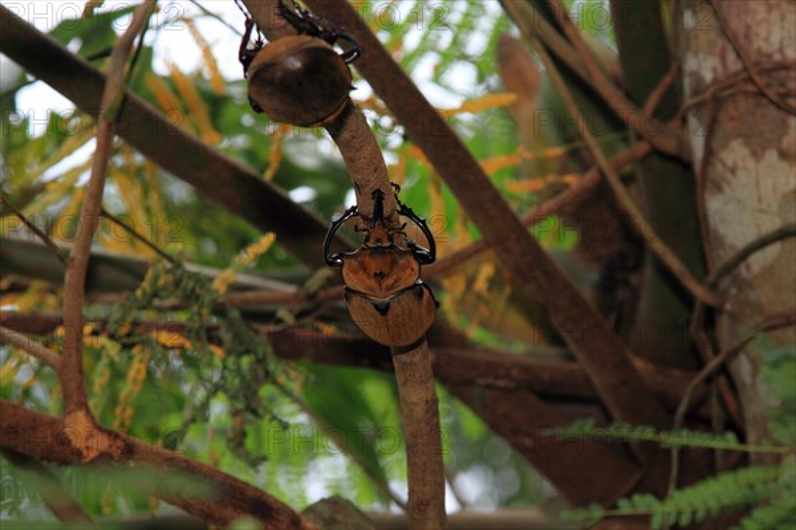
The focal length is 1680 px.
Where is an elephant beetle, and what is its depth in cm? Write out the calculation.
Pixel: (394, 314)
Opposite edges: (350, 314), (435, 314)
Size in pixels = 435 - 350 = 85 px
True size ≈ 4.3 cm
Distance from the camera = focal length * true size / size in pixels = 1680 * 4.3 / 85 = 85.0 cm
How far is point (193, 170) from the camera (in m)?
1.198
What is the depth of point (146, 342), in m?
1.239
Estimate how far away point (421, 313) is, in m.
0.849
